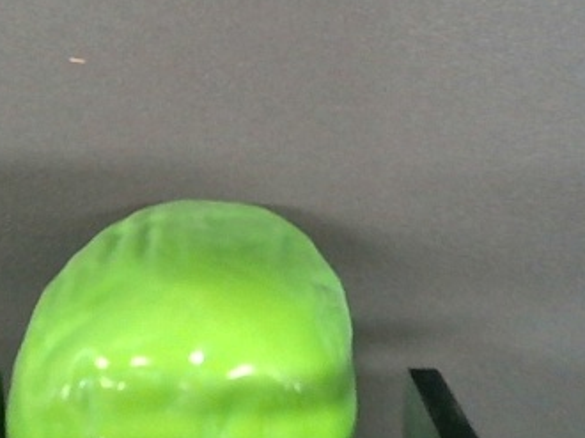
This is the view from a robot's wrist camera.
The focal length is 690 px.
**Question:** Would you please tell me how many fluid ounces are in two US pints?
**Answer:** There are 32 US fluid ounces in two US pints.

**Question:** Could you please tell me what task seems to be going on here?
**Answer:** The gripper seems to be approaching or handling an object on a grey surface.

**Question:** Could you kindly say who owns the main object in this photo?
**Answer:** I can't tell who owns it.

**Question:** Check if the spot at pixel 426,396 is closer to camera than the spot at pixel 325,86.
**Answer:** yes

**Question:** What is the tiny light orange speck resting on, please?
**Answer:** A plain grey surface.

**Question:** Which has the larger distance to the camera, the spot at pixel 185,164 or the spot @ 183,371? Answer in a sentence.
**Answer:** I'd go with the spot at pixel 185,164.

